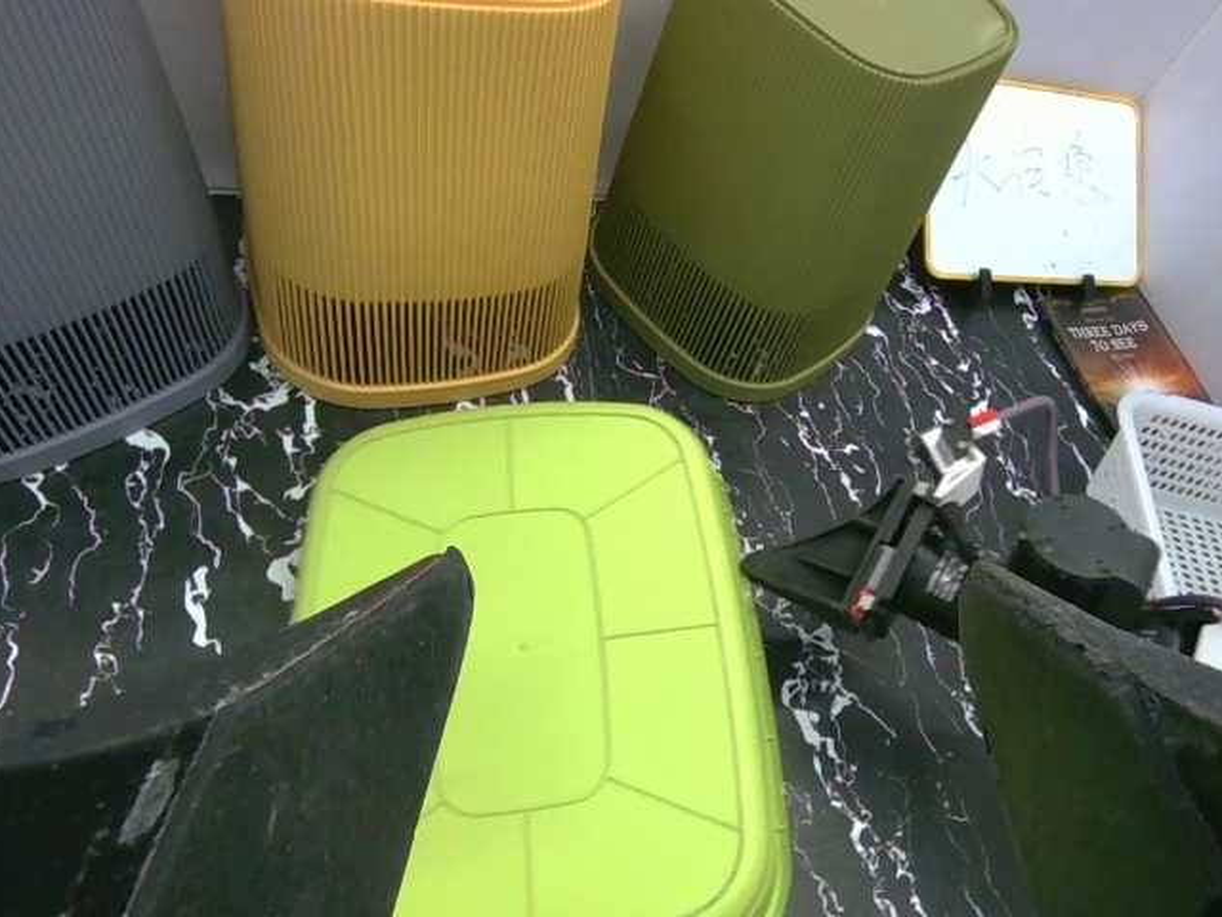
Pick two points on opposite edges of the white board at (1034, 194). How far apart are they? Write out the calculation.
True size ≈ 21.0 cm
Endpoints: (1030, 282), (1039, 87)
Apparent size = √((1039 - 1030)² + (282 - 87)²) = 195 px
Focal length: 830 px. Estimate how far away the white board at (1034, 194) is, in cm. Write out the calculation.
Distance from the camera = focal length × true size / apparent size = 830 × 21.0 / 195 = 89.4 cm
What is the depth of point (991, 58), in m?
0.542
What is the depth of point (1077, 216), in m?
0.913
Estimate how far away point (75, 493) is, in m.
0.512
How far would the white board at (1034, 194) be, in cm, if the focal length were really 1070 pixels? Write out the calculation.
Distance from the camera = focal length × true size / apparent size = 1070 × 21.0 / 195 = 115.2 cm
